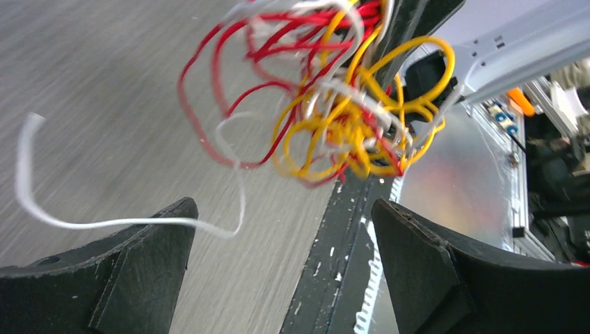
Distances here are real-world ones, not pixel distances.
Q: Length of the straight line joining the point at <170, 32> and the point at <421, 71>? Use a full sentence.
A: The straight-line distance between the point at <170, 32> and the point at <421, 71> is 35 centimeters.
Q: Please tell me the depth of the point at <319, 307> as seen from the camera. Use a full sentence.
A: In camera coordinates, the point at <319, 307> has a depth of 38 centimeters.
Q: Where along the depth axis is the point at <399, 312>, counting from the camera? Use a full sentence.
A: In this image, the depth of the point at <399, 312> is roughly 12 centimeters.
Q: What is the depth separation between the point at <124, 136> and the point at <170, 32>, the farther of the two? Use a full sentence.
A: The difference in camera distance, the point at <170, 32> minus the point at <124, 136>, is 6 centimeters.
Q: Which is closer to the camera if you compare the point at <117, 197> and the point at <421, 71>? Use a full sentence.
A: Looking at the point at <117, 197> and the point at <421, 71>, the camera sits closer to the point at <117, 197>.
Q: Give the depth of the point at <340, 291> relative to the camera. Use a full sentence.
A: Seen from the camera, the point at <340, 291> lies at a depth of 40 centimeters.
